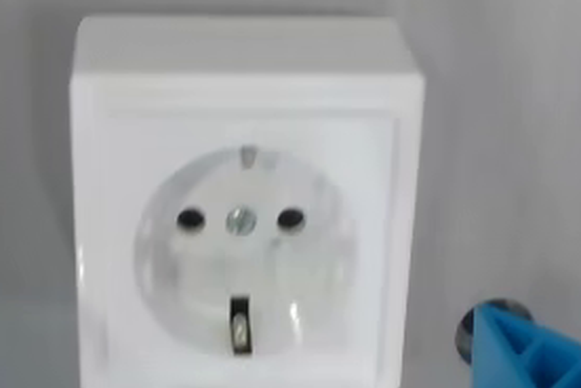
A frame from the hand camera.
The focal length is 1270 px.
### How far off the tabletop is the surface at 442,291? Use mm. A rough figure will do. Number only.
0

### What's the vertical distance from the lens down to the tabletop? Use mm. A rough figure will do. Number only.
263

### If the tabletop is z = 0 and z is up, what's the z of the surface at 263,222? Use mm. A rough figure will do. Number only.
34

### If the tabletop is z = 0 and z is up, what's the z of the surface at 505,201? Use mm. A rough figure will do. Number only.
0

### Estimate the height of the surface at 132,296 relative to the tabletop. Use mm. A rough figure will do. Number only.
50

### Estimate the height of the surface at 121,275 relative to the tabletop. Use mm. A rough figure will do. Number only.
49

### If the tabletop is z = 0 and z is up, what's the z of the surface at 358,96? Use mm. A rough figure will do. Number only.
47

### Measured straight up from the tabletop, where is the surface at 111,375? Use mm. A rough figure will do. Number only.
50

